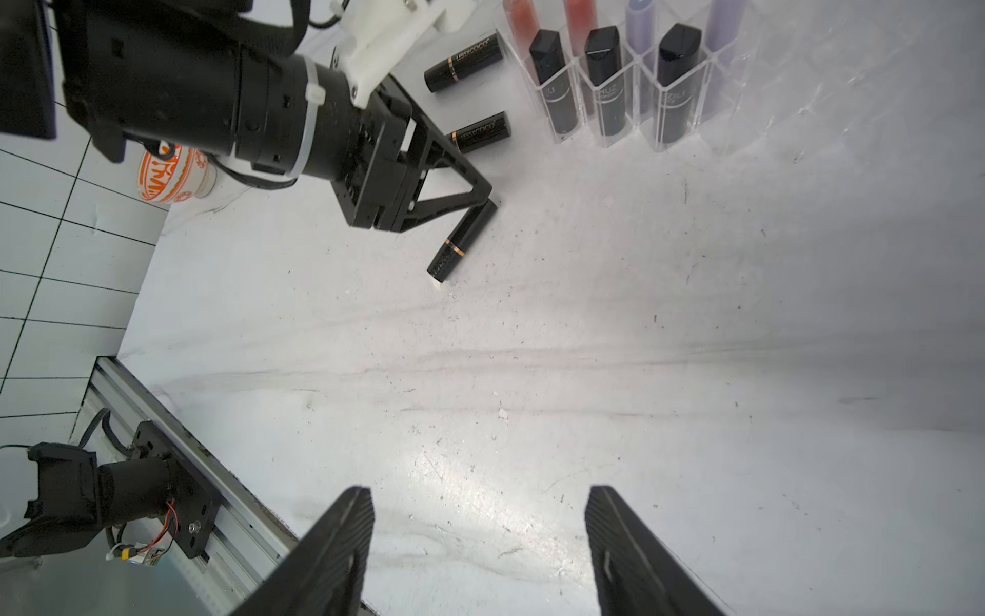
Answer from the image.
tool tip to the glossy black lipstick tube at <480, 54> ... 36 centimetres
